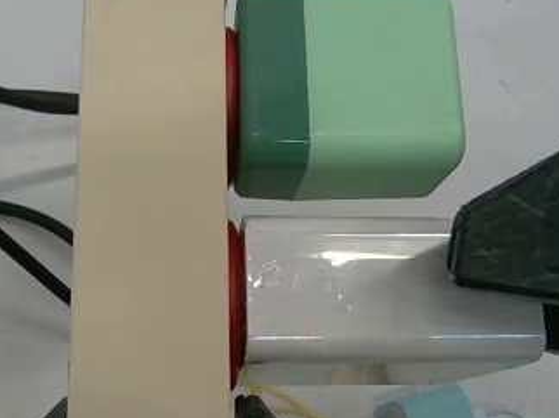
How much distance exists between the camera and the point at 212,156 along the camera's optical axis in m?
0.127

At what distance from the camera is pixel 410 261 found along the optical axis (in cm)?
12.8

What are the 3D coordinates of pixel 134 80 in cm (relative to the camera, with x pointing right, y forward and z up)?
(-2.8, 13.0, 2.4)

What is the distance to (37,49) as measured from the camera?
39.3 centimetres

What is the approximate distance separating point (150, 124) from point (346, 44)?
0.043m

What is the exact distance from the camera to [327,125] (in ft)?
0.440

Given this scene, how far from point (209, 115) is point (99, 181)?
0.079 feet

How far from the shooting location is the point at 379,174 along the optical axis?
5.49 inches

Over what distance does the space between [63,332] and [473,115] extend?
0.340m

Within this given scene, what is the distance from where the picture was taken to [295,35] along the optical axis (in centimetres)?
14.0

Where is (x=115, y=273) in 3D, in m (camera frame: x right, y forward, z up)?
(-0.029, 0.117, -0.011)

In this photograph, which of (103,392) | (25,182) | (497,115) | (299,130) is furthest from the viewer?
(497,115)

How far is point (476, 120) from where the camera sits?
0.519 meters

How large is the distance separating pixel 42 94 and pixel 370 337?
308 mm

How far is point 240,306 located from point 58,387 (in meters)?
0.222

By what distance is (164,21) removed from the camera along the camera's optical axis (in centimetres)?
13.6

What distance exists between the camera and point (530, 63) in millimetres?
575

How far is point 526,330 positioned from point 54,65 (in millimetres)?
336

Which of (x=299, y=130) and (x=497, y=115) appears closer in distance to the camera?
(x=299, y=130)

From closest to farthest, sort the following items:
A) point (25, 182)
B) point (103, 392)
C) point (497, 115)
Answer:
point (103, 392), point (25, 182), point (497, 115)

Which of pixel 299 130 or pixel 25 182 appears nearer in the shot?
pixel 299 130

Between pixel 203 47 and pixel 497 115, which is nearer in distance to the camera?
pixel 203 47

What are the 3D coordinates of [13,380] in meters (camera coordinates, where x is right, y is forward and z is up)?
(-0.126, 0.302, -0.081)
